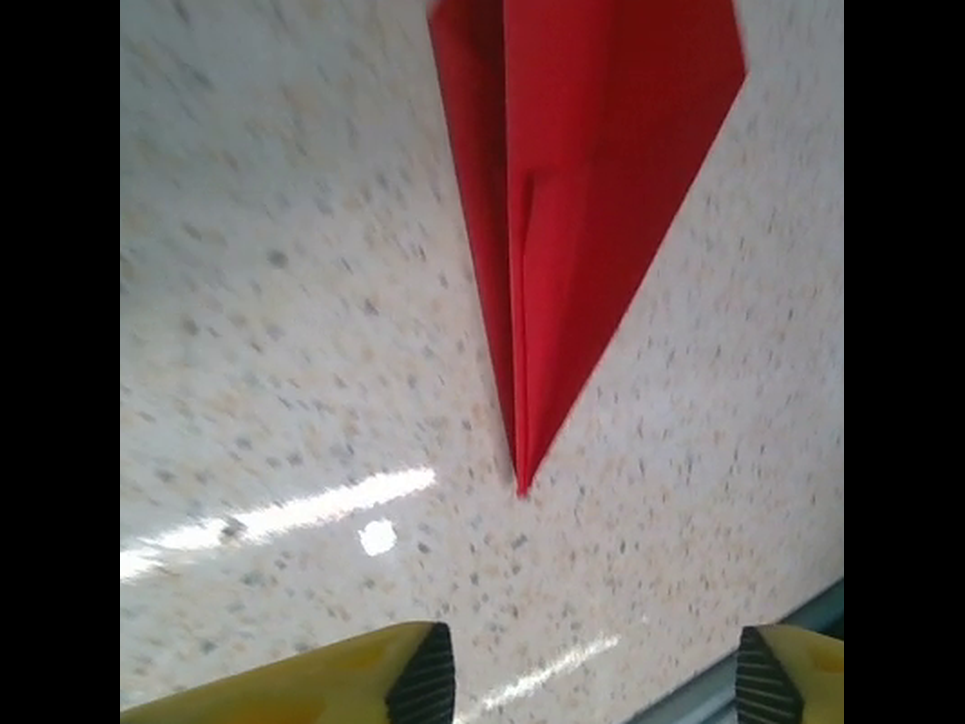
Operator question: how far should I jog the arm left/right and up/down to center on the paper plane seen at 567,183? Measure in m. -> 0.008 m to the left; 0.038 m up
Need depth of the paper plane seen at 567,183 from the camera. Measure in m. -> 0.192 m
